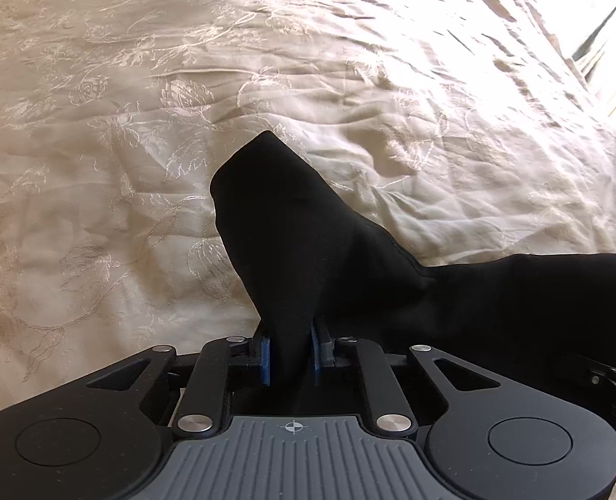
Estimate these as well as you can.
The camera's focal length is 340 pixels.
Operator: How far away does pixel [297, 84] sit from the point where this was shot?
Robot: 32.2 cm
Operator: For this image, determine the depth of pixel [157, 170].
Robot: 25.2 cm
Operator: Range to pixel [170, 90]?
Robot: 29.3 cm
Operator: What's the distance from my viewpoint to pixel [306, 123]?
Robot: 30.0 cm
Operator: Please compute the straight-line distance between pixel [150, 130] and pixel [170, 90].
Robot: 6.0 cm
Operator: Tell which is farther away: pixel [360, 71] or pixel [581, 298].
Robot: Pixel [360, 71]
